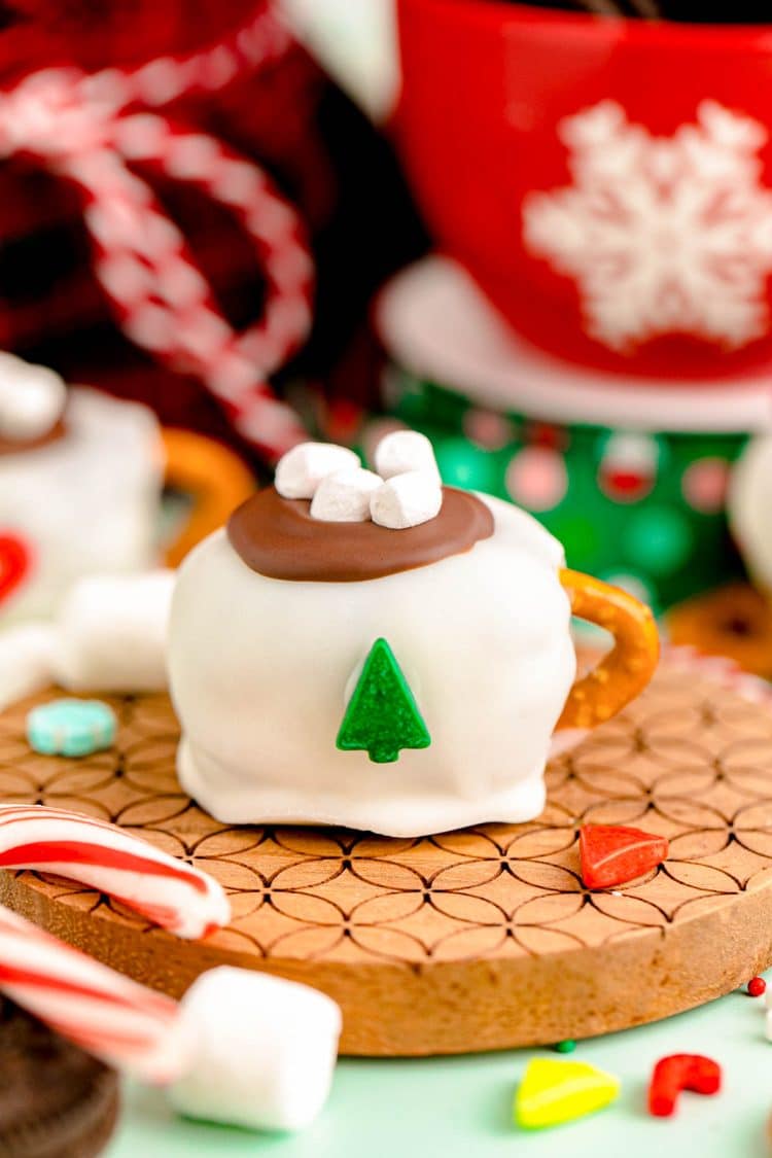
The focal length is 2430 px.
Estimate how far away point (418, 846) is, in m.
0.25
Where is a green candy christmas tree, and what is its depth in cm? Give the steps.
Position in the image: (382, 711)
Edges: (381, 639), (383, 763)
Span in pixels = √((383 − 381)² + (763 − 639)²) = 124 px
True span ≈ 1.2 cm
Distance = focal length × true span / span in pixels = 2430 × 1.2 / 124 = 23.5 cm
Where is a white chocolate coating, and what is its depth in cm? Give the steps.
Position in the image: (312, 663)
Edges: (176, 707), (575, 663)
Span in pixels = √((575 − 176)² + (707 − 663)²) = 401 px
True span ≈ 4.1 cm
Distance = focal length × true span / span in pixels = 2430 × 4.1 / 401 = 24.8 cm
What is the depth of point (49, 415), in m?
0.31
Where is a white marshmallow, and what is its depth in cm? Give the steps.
Position in the image: (256, 1049)
Edges: (179, 1028), (335, 1063)
Span in pixels = √((335 − 179)² + (1063 − 1028)²) = 160 px
True span ≈ 1.5 cm
Distance = focal length × true span / span in pixels = 2430 × 1.5 / 160 = 22.8 cm
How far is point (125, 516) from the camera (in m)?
0.31
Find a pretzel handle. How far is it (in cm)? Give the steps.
Position in the image: (619, 660)
Edges: (605, 720), (613, 587)
Span in pixels = √((613 − 605)² + (720 − 587)²) = 133 px
True span ≈ 1.4 cm
Distance = focal length × true span / span in pixels = 2430 × 1.4 / 133 = 25.6 cm
